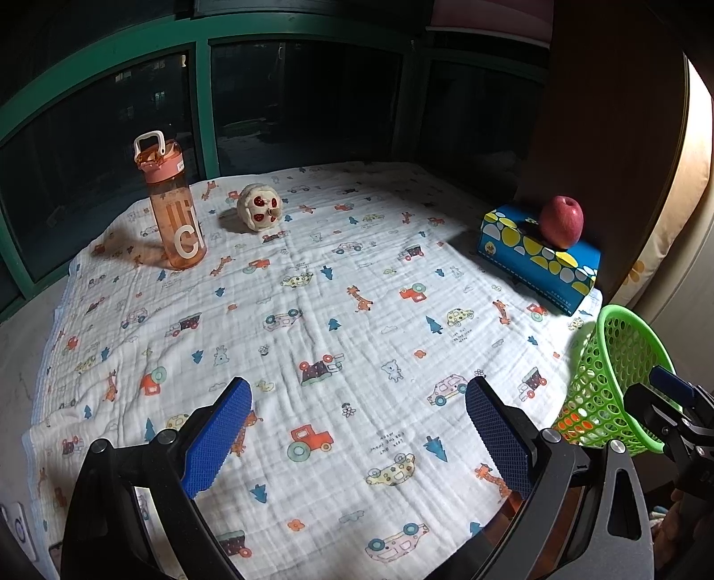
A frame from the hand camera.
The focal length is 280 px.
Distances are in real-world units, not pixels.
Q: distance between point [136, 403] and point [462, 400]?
38 centimeters
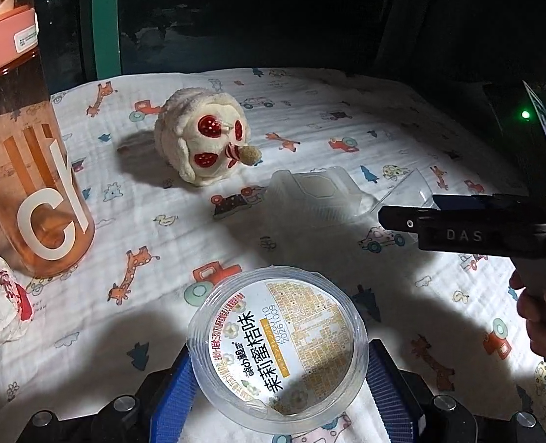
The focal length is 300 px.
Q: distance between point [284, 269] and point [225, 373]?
5 centimeters
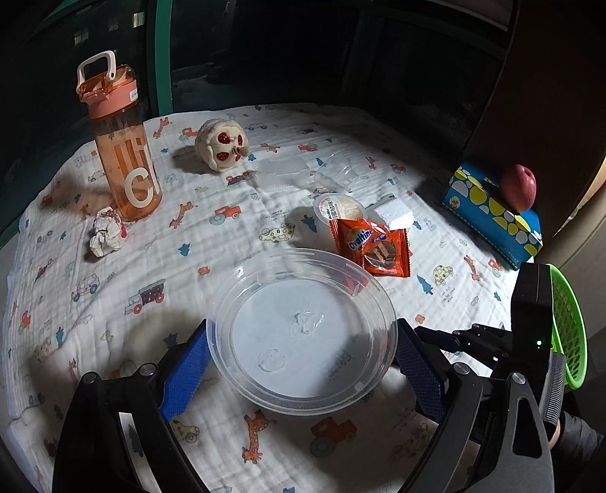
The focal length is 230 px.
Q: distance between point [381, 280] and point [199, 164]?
35 centimeters
